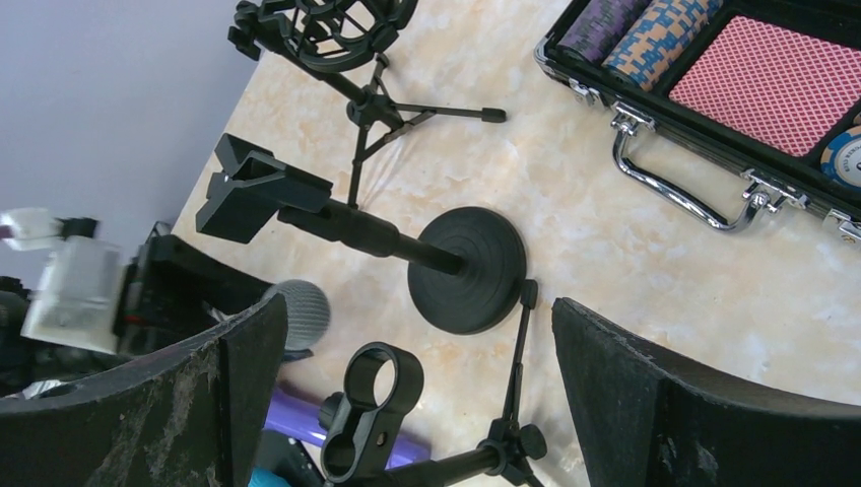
(1) what's the forward distance to the tripod located at x=264, y=25 from the fingertips along the approach axis
(1) 9.1 inches
(2) 13.5 inches
Solution: (1) 9.1 inches
(2) Given the gripper's current pointing direction, how far ahead of the fingertips is the case handle located at x=628, y=119?
(1) 4.5 inches
(2) 16.8 inches
(3) 7.0 inches
(4) 10.8 inches
Solution: (3) 7.0 inches
(3) Is the target, the case handle located at x=628, y=119, left or right of where the fingers are?
(1) left
(2) right
Solution: (2) right
(4) Exercise: find the lateral displacement from the fingertips to the tripod located at x=264, y=25.
(1) right: 4.3 inches
(2) left: 4.3 inches
Solution: (2) left: 4.3 inches
